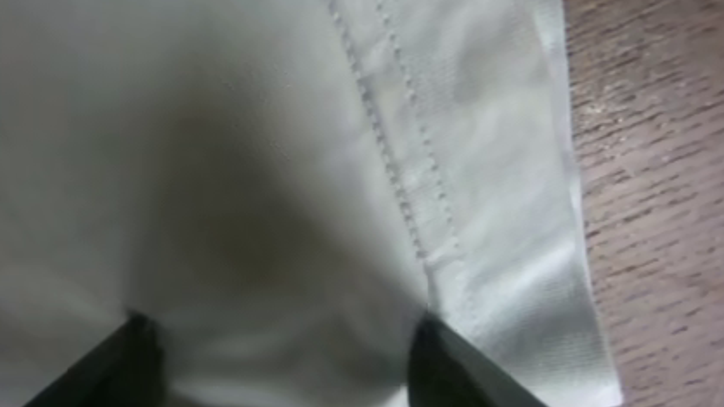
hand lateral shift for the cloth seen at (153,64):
left: 19 millimeters
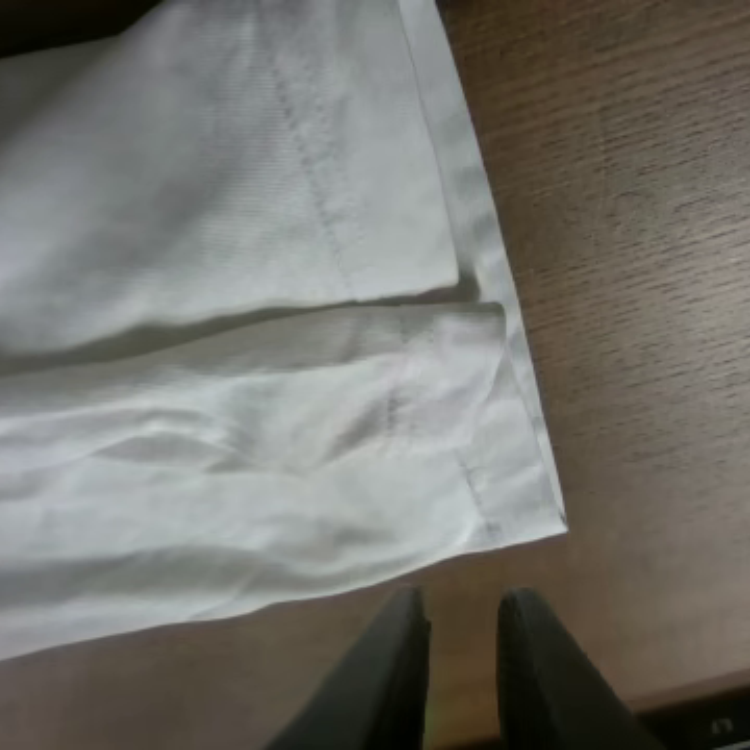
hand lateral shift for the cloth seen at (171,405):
left: 82 millimeters
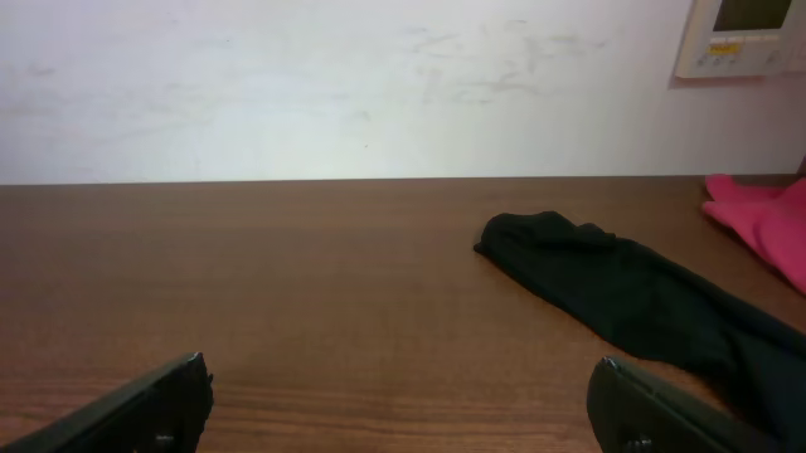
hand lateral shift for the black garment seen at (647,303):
right: 206 millimeters
